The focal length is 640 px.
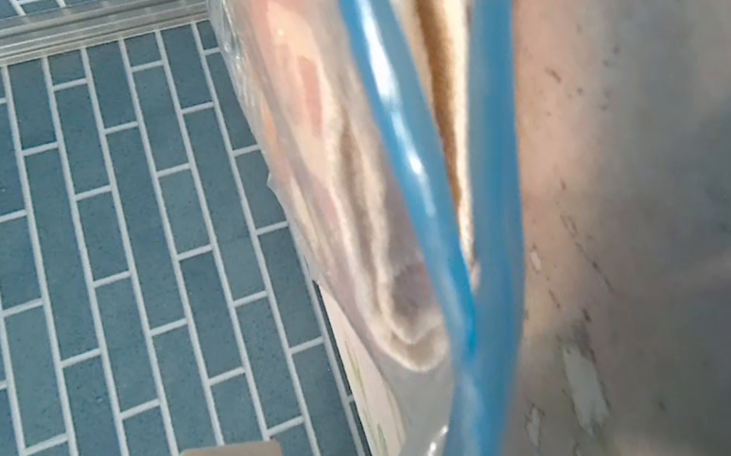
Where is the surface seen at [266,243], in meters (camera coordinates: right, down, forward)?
(-0.101, 0.013, 0.695)

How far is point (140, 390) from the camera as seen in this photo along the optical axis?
2.129ft

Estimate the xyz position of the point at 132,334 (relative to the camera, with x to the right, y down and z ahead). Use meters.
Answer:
(-0.224, 0.095, 0.663)

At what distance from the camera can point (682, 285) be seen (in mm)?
80

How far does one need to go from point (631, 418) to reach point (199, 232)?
24.70 inches

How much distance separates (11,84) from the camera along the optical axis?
0.725 metres

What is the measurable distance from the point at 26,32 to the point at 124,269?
0.273 meters

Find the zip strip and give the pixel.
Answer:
[391, 72]

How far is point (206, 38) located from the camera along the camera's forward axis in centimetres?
75.5

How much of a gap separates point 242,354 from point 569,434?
0.563 meters

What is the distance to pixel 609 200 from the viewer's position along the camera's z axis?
90mm

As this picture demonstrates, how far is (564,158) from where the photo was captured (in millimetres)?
99

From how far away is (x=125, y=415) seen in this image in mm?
643

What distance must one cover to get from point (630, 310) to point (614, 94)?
3.2cm

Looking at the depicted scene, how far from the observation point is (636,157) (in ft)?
0.263
